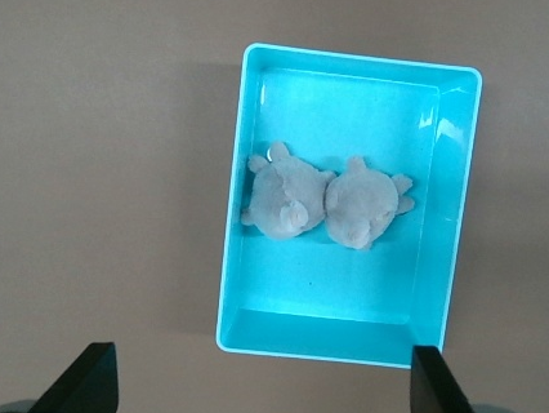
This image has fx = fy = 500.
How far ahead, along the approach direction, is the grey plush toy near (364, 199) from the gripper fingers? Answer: About 0.381 m.
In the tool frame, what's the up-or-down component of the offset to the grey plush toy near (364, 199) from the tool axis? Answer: Move 0.013 m up.
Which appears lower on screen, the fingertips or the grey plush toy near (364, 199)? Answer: The fingertips are lower in the picture.
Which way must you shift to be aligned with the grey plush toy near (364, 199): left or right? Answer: Right, no doubt.
